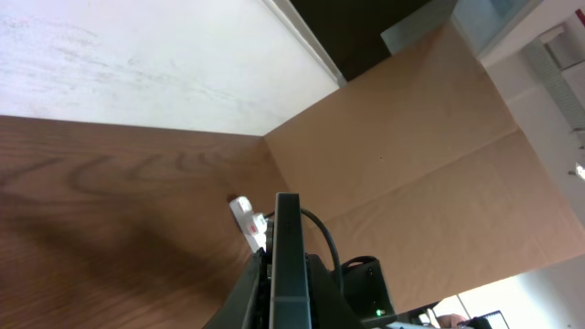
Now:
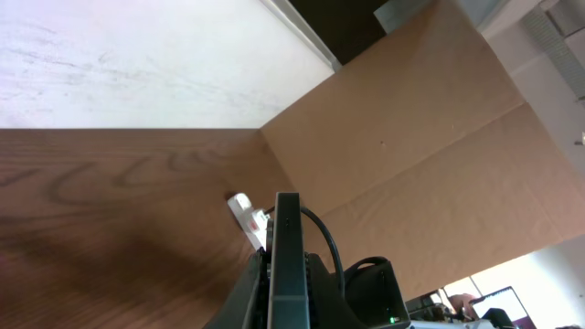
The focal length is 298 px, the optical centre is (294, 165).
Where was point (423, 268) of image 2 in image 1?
[413, 283]
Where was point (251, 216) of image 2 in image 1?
[252, 219]
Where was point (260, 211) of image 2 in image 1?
[260, 215]
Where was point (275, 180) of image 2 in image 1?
[275, 186]
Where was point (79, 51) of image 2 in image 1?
[113, 53]
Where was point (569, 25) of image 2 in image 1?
[566, 58]
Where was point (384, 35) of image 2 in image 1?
[389, 56]
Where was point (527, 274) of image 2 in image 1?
[516, 300]
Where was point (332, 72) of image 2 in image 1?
[337, 87]
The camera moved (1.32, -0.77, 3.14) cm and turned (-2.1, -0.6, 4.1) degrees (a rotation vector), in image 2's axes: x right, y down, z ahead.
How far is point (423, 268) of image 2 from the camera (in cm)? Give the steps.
Same point in image 1: (413, 283)
Lens distortion: small
With the camera's turn undone = (413, 283) rotated by (2.1, 0.6, -4.1) degrees = (423, 262)
Shift in y = 262 - 268 = -6 px, too small to triangulate
Depth by eye ≈ 100.6 cm
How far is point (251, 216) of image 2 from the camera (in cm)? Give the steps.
Same point in image 1: (252, 219)
Lens distortion: small
With the camera's turn undone = (252, 219) rotated by (2.1, 0.6, -4.1) degrees = (259, 210)
Shift in x = 259 - 251 = 8 px, too small to triangulate
Depth by eye ≈ 71.2 cm
